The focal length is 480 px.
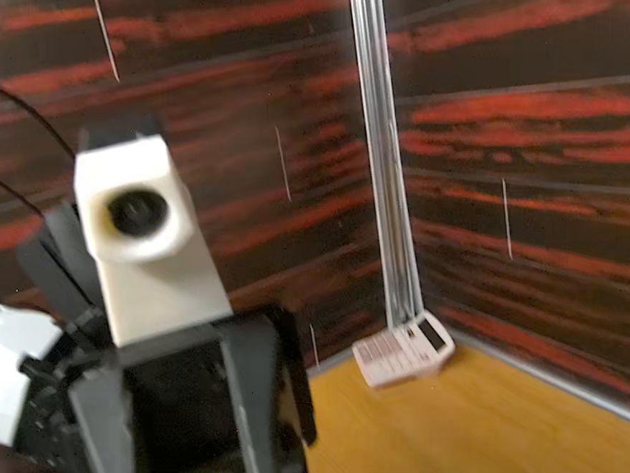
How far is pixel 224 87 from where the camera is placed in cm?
72.3

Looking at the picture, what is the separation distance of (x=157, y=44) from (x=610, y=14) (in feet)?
1.744

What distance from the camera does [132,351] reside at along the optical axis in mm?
182

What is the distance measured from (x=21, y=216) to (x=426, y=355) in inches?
24.32

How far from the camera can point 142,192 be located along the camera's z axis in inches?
6.33

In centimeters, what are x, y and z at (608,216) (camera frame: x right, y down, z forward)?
(33.0, -1.9, 60.7)

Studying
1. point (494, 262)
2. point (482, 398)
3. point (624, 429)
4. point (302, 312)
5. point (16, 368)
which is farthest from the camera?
point (302, 312)

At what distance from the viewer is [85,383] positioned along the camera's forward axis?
0.547 feet

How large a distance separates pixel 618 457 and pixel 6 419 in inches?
24.54

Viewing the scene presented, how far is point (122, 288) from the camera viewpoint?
0.181 metres

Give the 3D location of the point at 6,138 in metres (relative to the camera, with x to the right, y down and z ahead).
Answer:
(-0.398, -0.118, 0.578)

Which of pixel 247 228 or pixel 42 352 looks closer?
pixel 42 352

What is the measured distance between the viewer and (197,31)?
2.261ft

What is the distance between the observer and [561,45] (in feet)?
1.940

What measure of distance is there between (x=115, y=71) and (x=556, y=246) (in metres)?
0.625

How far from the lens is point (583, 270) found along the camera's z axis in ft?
2.143

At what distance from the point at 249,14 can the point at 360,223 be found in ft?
1.248

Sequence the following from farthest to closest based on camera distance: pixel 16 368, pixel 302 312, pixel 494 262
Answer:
pixel 302 312
pixel 494 262
pixel 16 368

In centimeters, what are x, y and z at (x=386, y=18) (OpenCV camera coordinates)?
(10.6, -32.2, 80.5)

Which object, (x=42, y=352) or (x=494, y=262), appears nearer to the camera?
(x=42, y=352)

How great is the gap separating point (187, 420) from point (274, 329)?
47 millimetres

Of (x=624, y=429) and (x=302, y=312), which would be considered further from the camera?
(x=302, y=312)

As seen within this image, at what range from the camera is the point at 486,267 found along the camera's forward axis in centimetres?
78.5
